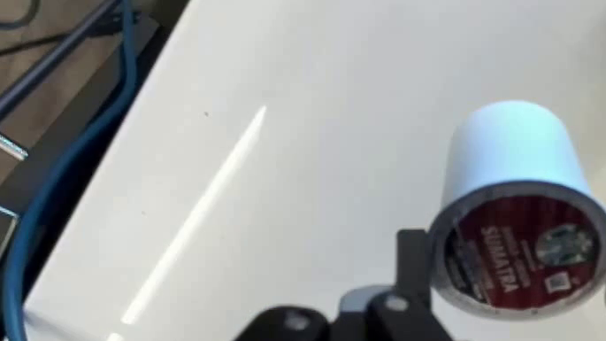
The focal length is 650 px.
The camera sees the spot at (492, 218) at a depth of 15.2cm.
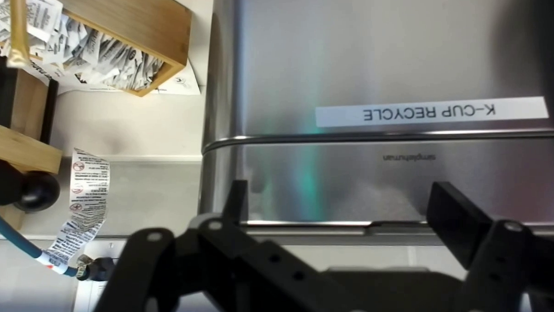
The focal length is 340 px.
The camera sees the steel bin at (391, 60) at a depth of 19.6cm.
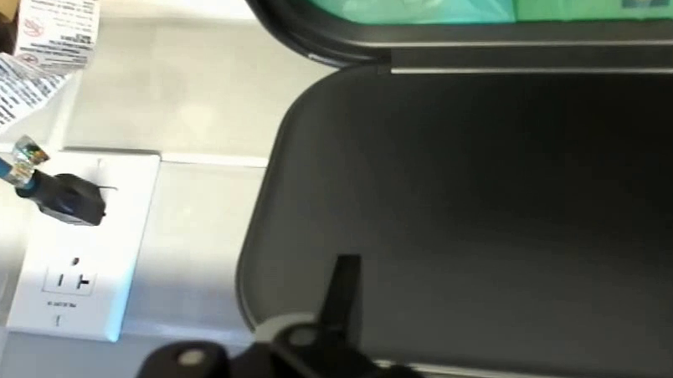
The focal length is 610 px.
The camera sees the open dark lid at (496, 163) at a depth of 19.6cm.
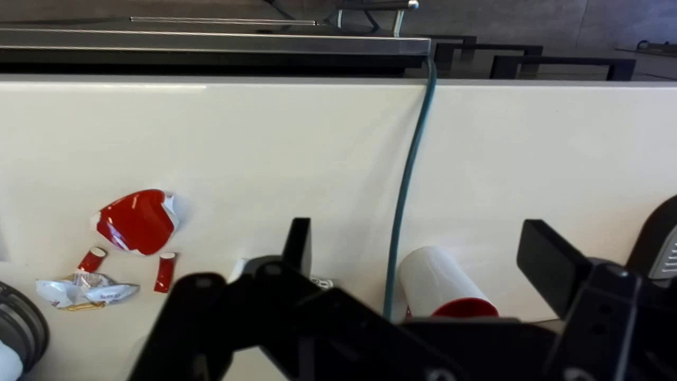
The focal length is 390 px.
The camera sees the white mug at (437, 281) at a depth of 45.0cm.
